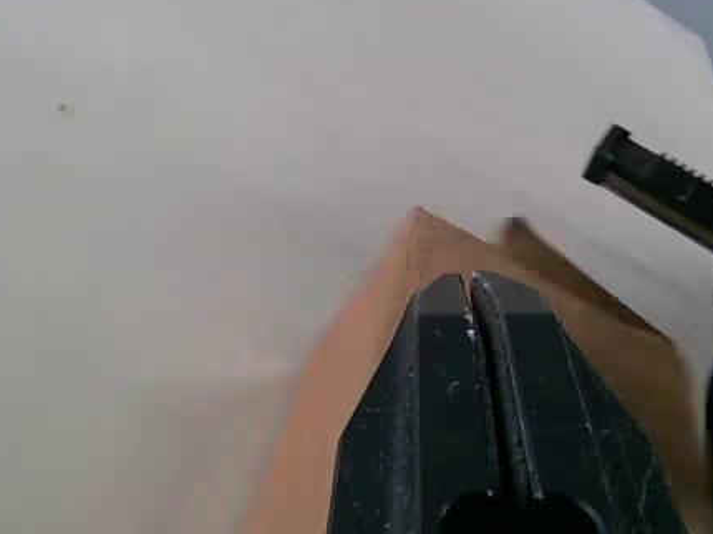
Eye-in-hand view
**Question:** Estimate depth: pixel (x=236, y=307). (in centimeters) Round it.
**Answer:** About 17 cm

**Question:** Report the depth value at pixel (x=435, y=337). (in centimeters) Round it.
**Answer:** About 7 cm

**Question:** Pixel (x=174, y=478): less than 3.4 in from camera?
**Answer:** No

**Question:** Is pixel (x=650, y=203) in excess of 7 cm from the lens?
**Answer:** Yes

